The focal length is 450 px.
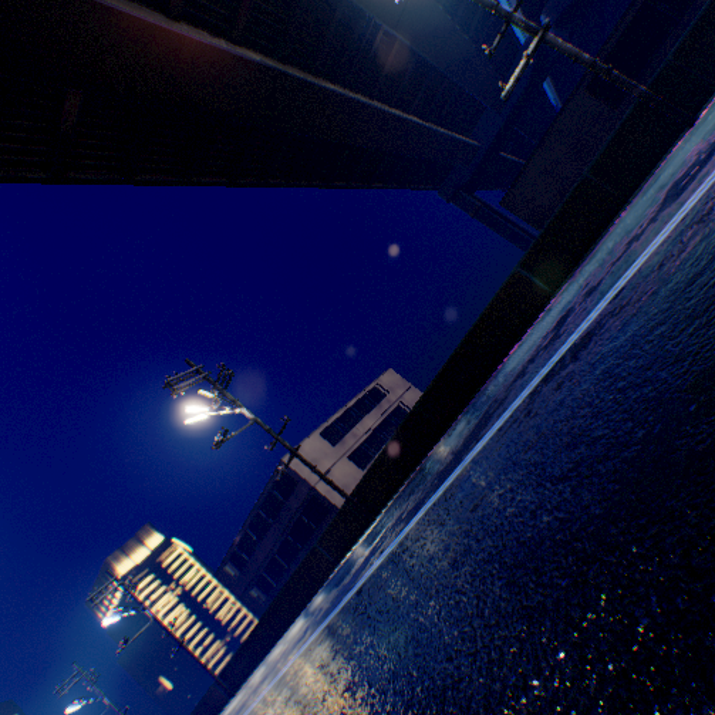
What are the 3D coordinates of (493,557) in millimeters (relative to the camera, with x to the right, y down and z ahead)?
(776, 1120, 2554)

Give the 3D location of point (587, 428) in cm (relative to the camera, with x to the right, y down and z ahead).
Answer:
(133, 41, 254)

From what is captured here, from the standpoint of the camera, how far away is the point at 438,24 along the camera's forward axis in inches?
893

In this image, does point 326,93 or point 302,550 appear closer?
point 326,93

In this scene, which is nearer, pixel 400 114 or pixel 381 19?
pixel 381 19

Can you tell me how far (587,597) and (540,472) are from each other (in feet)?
4.55

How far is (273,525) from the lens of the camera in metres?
36.5

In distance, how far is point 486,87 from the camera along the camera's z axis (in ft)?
111

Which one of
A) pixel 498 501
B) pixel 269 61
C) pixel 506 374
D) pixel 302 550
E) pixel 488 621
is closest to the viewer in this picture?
pixel 488 621

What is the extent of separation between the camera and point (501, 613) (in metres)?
2.00

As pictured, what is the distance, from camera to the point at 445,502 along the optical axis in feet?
17.6

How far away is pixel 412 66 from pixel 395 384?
29687mm

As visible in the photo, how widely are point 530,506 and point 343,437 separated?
3646cm

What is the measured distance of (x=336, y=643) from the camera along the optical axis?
575 cm

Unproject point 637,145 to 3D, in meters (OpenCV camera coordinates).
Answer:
(6.64, -5.01, 10.01)

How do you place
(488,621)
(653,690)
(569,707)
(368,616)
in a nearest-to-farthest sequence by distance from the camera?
1. (653,690)
2. (569,707)
3. (488,621)
4. (368,616)

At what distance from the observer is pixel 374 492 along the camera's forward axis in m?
17.2

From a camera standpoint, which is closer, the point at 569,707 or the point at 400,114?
the point at 569,707

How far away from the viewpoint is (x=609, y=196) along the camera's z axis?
10.6m

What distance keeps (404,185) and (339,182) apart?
1131cm

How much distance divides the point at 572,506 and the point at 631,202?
34.8ft

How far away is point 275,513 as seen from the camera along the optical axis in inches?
1457

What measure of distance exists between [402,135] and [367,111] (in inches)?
225
